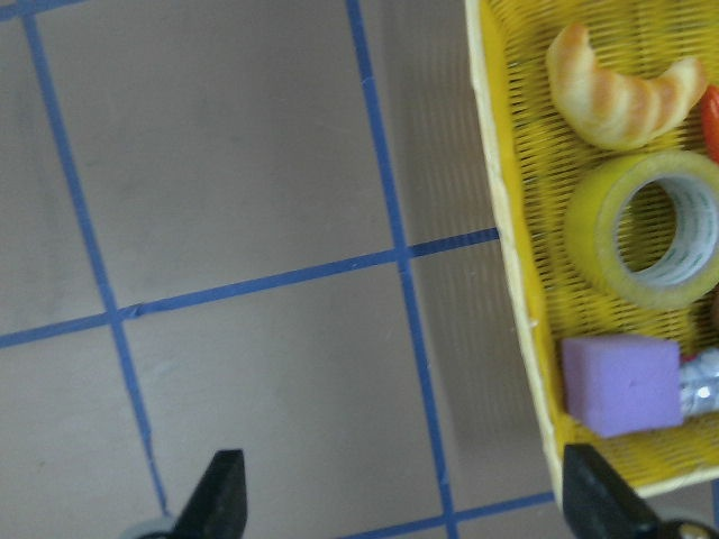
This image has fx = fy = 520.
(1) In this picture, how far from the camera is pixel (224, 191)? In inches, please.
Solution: Approx. 15in.
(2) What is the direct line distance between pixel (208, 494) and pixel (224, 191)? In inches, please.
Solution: Approx. 12in.
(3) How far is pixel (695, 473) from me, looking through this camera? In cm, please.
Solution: Approx. 35cm.
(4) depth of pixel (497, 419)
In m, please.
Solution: Approx. 0.43m.
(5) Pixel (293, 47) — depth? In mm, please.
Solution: Approx. 378mm.
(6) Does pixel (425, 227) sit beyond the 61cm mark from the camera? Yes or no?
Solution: No.
